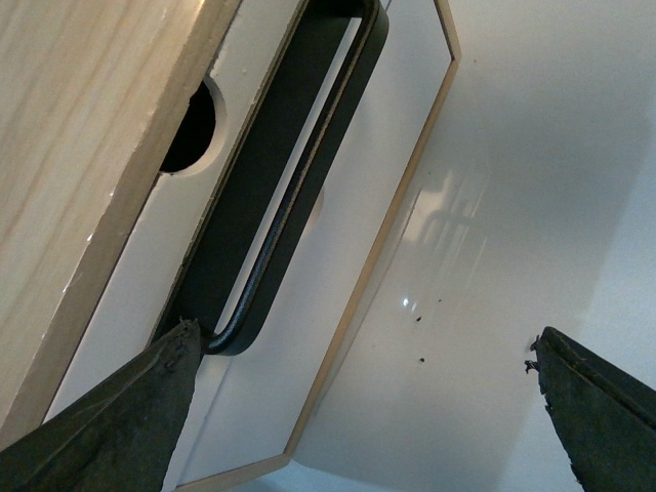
- Of the surface at [16, 55] and the surface at [493, 402], which lies nearer to the camera?
- the surface at [16, 55]
- Depth estimate for the surface at [245, 41], please. I need it in millimeters.
- 156 mm
- Guess how far the surface at [63, 289] is from the lens. I need it in millimeters.
- 133 mm
- Depth check: which is nearer the camera, the surface at [26, 428] or the surface at [162, 447]?
- the surface at [162, 447]
- is the surface at [585, 244] closer than 140 mm to the camera
(Y/N)
- N
- How much distance lies between the surface at [63, 289] and the surface at [26, 428], point to point (millimeters)?
- 48 mm
